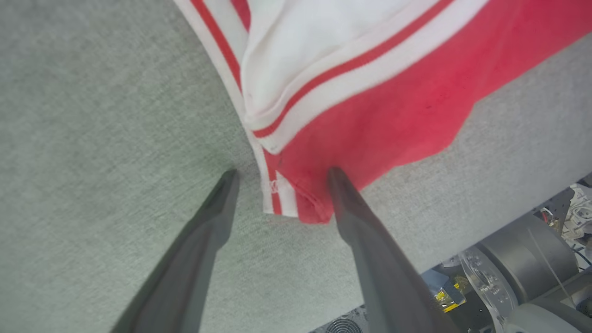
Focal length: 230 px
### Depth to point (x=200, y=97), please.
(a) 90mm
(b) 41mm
a

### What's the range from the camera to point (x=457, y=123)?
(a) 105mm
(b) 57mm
a

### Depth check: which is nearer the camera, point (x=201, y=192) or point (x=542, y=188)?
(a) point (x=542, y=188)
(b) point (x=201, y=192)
b

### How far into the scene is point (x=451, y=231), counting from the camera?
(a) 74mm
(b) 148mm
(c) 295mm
b

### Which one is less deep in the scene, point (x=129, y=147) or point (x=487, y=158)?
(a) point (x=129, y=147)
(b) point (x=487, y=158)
a

